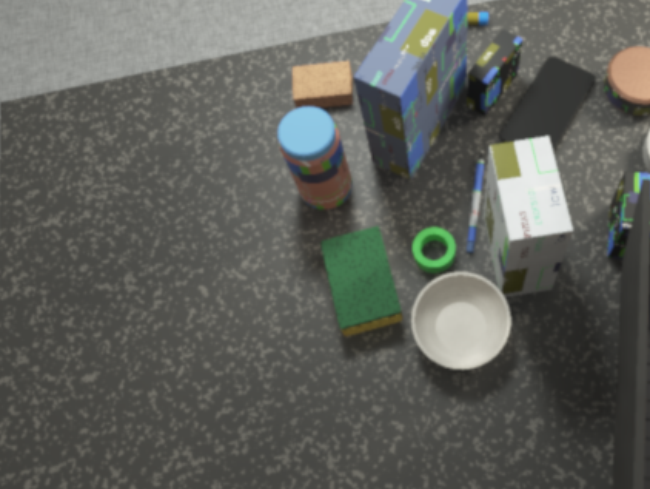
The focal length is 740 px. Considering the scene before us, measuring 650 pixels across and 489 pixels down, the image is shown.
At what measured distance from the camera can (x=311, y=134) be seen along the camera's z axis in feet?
2.553

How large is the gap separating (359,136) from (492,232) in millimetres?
224

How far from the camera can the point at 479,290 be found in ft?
2.658

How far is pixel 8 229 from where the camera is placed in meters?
0.953

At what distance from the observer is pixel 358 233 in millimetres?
840

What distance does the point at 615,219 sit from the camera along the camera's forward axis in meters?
0.786

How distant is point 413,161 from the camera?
864 mm

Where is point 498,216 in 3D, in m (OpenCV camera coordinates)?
(0.171, -0.027, 0.720)

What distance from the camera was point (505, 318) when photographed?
78.3 centimetres

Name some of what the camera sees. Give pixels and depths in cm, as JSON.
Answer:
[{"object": "pen", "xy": [475, 204], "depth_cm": 85.8}, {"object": "sponge", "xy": [361, 281], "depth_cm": 81.9}, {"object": "can", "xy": [639, 80], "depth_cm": 85.2}, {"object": "box", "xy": [526, 216], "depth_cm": 66.7}]

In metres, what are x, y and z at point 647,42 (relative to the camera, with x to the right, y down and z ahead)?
(0.420, -0.263, 0.909)

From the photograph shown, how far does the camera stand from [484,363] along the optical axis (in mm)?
765
